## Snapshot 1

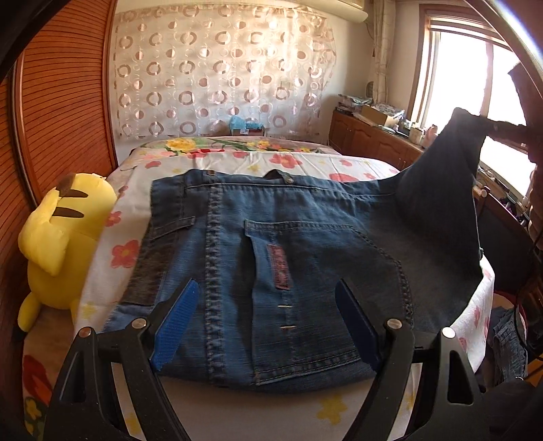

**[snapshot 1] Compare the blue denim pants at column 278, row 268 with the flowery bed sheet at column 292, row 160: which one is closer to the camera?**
The blue denim pants

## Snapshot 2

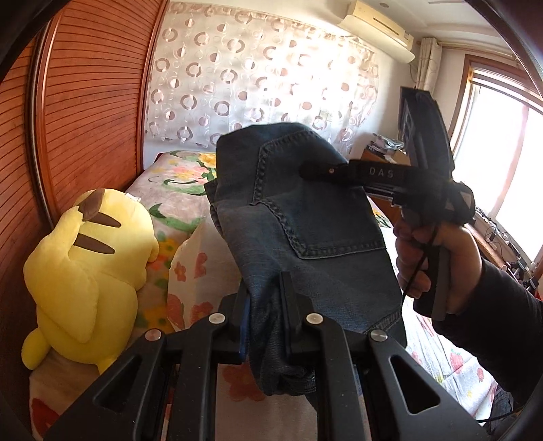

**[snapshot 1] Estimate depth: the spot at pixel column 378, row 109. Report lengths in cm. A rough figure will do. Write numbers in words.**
One hundred fifty-six centimetres

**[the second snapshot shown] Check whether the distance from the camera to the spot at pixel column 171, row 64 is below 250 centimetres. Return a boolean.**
True

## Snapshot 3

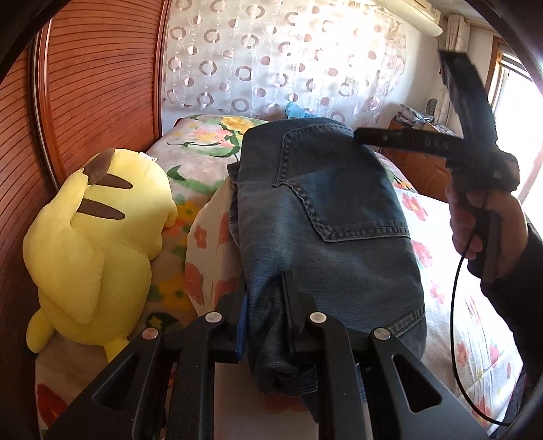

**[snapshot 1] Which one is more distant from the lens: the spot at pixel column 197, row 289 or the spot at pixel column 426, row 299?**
The spot at pixel column 426, row 299

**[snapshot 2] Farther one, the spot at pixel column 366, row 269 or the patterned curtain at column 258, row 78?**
The patterned curtain at column 258, row 78

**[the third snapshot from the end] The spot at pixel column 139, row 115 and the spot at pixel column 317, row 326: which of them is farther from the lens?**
The spot at pixel column 139, row 115

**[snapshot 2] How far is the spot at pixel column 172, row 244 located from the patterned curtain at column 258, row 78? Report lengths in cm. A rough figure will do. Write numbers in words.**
One hundred sixty-six centimetres

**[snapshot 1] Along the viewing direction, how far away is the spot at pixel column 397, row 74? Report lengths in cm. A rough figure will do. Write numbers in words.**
One hundred thirty-six centimetres

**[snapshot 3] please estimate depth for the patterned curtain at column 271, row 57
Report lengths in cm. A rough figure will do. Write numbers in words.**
One hundred thirty-two centimetres

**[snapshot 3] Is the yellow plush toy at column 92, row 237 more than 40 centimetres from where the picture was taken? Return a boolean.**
False

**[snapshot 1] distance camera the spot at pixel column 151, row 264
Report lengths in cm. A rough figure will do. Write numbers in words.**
Seventeen centimetres

